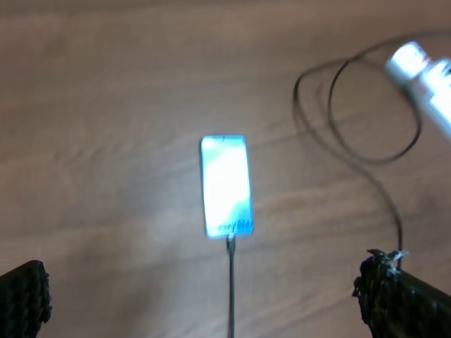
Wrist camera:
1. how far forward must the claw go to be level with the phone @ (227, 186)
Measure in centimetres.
About 35.4 cm along the axis.
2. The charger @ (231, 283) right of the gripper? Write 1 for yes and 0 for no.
1
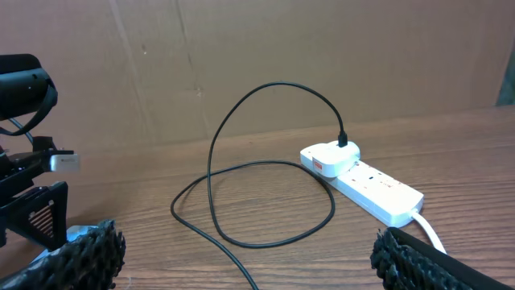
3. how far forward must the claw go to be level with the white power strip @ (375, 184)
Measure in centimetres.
About 23.2 cm along the axis.
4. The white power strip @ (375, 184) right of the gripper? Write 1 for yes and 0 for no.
1
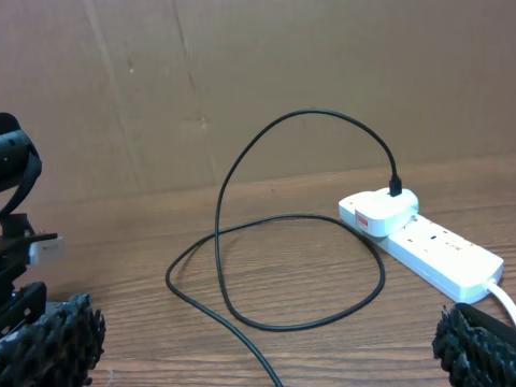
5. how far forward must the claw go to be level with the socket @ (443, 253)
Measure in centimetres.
About 22.0 cm along the axis.
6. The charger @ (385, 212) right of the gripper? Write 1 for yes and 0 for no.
1
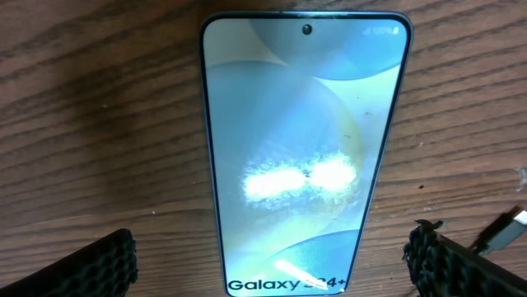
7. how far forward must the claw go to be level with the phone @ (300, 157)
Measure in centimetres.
About 3.2 cm along the axis.
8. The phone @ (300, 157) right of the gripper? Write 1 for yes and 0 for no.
1
